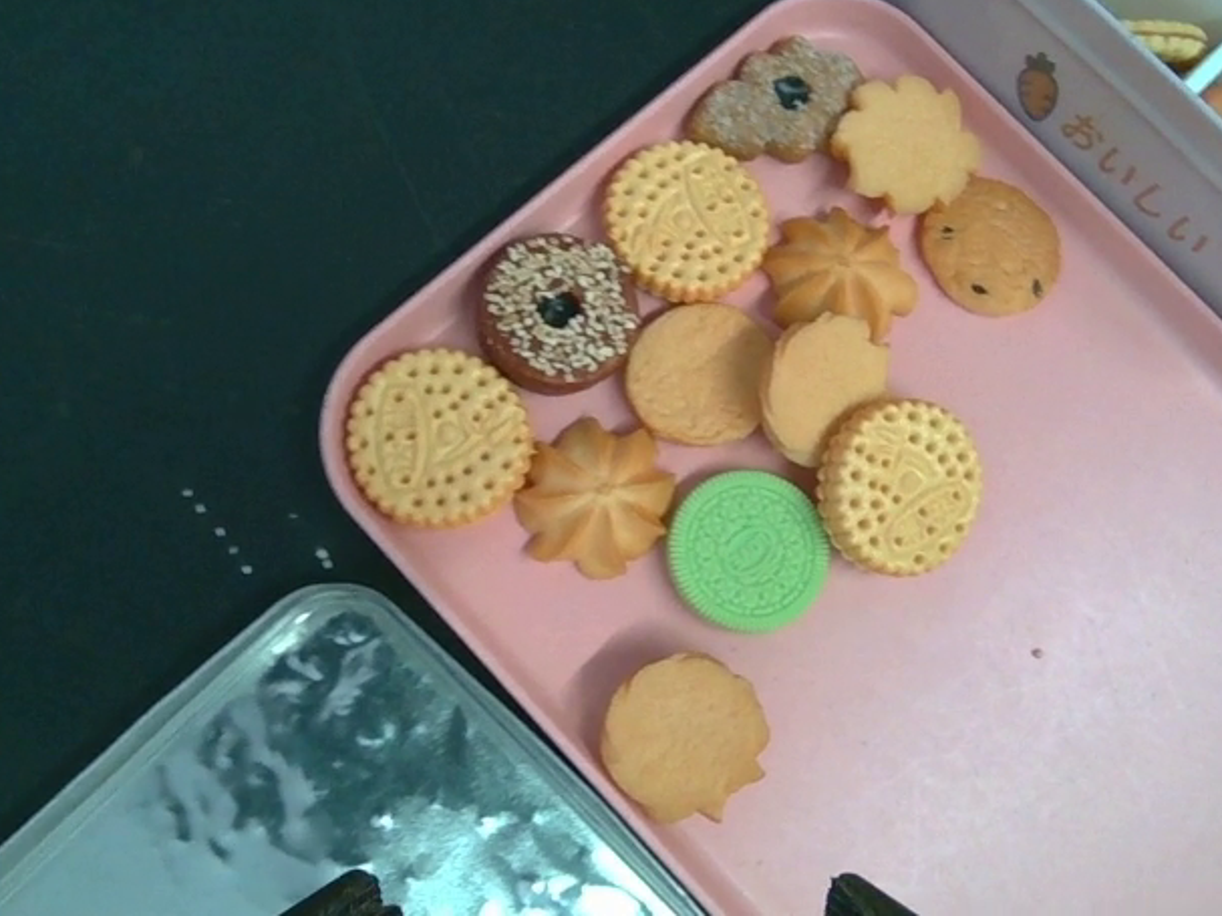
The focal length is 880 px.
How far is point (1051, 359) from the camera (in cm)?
25.9
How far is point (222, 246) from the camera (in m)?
0.250
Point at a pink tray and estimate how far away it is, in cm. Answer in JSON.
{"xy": [1110, 723], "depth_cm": 24.2}
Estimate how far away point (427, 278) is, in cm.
25.2
